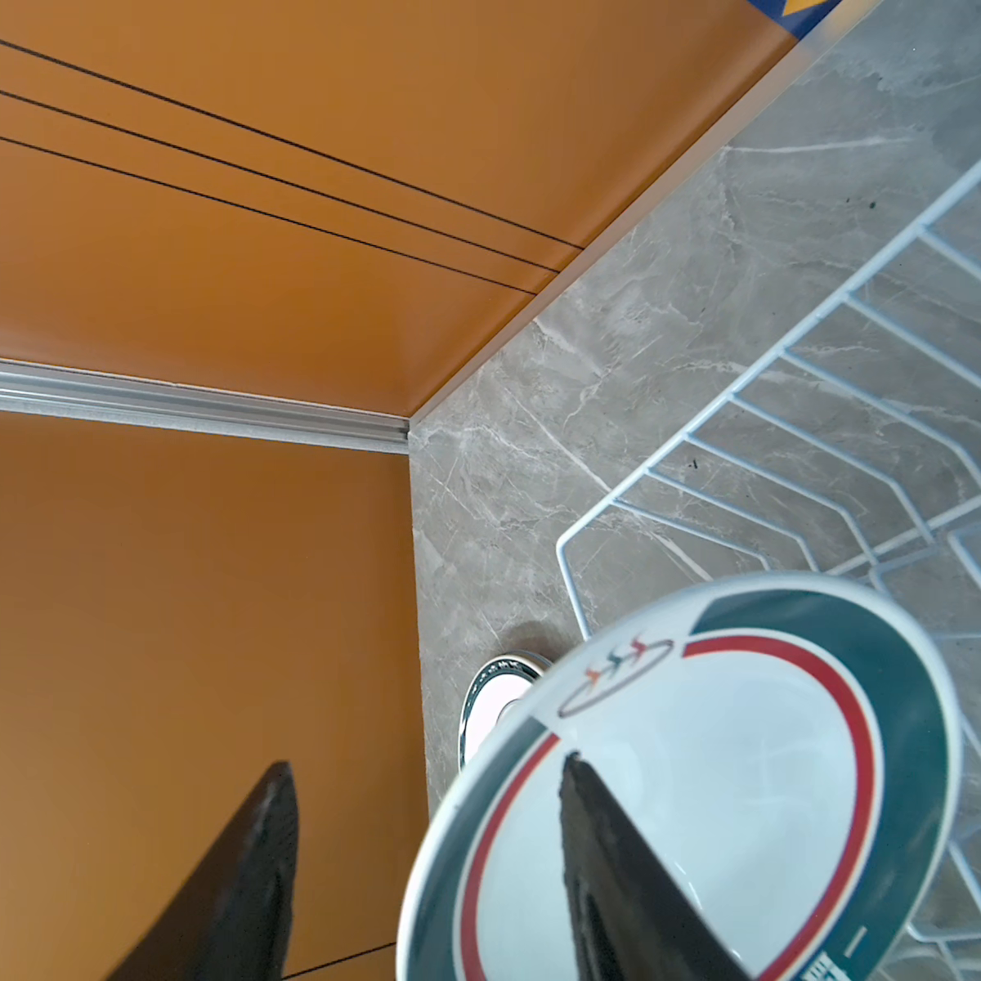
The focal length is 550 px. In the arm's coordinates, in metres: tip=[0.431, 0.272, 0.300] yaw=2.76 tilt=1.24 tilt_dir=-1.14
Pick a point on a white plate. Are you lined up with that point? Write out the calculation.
White plate: pixel (759, 709)
Where the gripper would land if lowered straight down: (900, 718)
Offset right in the picture ~ -0.018 m
Offset up in the picture ~ 0.002 m
Picture right, in the arm's axes = (cos(yaw), sin(yaw)) = (cos(2.76), sin(2.76)) = (-0.928, 0.372)
Picture up, in the arm's axes = (-sin(yaw), cos(yaw)) = (-0.372, -0.928)
Move = offset right * picture right + offset up * picture up = -0.018 * (-0.928, 0.372) + 0.002 * (-0.372, -0.928) = (0.016, -0.009) m
Target = tip + move = (0.431, 0.272) + (0.016, -0.009) = (0.447, 0.263) m
Distance to move = sqrt(0.016**2 + (-0.009)**2) = 0.018 m
Lined up (within 0.02 m)? 0.018 < 0.02, so yes
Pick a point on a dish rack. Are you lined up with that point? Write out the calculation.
Dish rack: pixel (977, 396)
Where the gripper would land if lowered straight down: (900, 718)
Offset right in the picture ~ -0.007 m (measured parallel to the ground, though from here the point appears right of the landing spot)
Offset up in the picture ~ 0.117 m
Picture right, in the arm's axes = (cos(yaw), sin(yaw)) = (cos(2.76), sin(2.76)) = (-0.928, 0.372)
Picture up, in the arm's axes = (-sin(yaw), cos(yaw)) = (-0.372, -0.928)
Move = offset right * picture right + offset up * picture up = -0.007 * (-0.928, 0.372) + 0.117 * (-0.372, -0.928) = (-0.037, -0.111) m
Target = tip + move = (0.431, 0.272) + (-0.037, -0.111) = (0.394, 0.161) m
Distance to move = sqrt((-0.037)**2 + (-0.111)**2) = 0.117 m
Lined up (within 0.02 m)? 0.117 >= 0.02, so no
